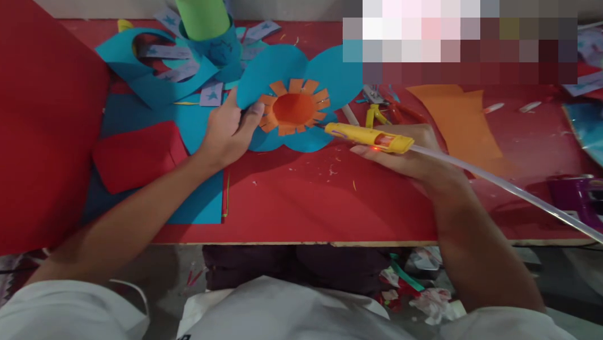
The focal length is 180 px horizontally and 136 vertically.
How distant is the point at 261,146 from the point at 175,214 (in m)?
0.191

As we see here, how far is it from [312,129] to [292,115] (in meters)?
0.043

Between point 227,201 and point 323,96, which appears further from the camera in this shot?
point 227,201

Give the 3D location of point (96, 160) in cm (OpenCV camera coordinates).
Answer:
(-32.6, -2.2, 24.4)

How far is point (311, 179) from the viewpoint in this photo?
29.5 centimetres

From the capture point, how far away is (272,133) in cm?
26.5

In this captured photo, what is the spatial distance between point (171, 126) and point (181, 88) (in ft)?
0.320

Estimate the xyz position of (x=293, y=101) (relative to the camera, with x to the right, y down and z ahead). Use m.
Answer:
(-0.013, -0.137, 0.283)

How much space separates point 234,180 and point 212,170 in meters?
0.049

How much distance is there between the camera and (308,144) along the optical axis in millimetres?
298

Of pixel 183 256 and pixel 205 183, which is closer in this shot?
pixel 205 183

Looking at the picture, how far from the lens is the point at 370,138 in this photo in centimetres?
22.5

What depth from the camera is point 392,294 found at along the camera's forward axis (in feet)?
2.958

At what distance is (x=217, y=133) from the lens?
20.9cm

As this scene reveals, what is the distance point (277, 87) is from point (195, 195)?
8.97 inches

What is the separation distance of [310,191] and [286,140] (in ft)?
0.370

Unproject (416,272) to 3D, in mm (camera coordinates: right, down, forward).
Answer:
(411, 492, 683)

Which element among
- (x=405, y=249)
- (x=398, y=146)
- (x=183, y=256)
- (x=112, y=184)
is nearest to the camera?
(x=398, y=146)

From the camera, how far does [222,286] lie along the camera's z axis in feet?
1.112

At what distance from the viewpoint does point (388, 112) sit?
350 mm

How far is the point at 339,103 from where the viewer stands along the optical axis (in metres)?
0.250

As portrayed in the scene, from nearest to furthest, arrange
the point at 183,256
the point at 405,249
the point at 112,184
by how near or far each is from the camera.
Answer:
the point at 112,184 → the point at 405,249 → the point at 183,256

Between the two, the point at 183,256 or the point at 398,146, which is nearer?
the point at 398,146
